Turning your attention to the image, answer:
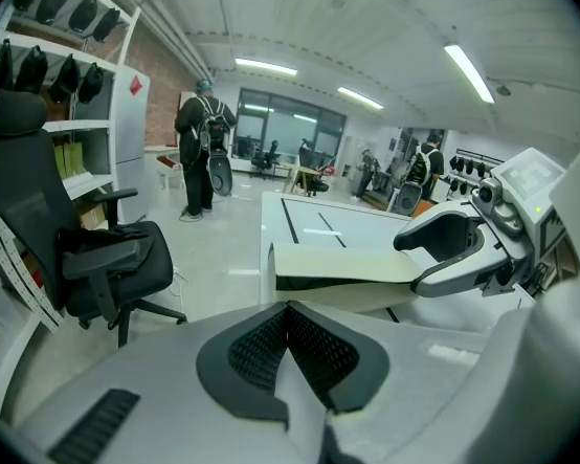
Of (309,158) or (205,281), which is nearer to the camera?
(205,281)

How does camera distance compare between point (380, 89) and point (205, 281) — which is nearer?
point (205, 281)

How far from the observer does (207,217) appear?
71.57 inches

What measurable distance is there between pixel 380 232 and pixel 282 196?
0.823ft

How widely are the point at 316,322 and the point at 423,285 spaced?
0.362ft

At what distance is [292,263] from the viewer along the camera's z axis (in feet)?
0.429

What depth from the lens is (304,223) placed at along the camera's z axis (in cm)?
28.1

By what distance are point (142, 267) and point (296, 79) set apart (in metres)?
4.970

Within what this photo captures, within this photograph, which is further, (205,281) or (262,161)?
(262,161)

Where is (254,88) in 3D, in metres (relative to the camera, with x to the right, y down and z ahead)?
(-1.011, -4.143, 3.493)

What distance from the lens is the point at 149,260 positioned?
20.59 inches

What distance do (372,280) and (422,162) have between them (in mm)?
2823

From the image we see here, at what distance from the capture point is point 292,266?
0.419ft

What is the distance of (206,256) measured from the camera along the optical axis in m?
1.263

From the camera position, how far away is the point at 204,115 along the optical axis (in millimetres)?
1183

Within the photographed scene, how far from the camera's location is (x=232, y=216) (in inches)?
78.92

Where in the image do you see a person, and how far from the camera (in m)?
(202, 145), 1.308 m

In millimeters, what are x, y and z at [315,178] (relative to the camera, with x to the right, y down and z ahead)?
(455, -940, 2667)

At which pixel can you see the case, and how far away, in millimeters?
(340, 266), 138 millimeters
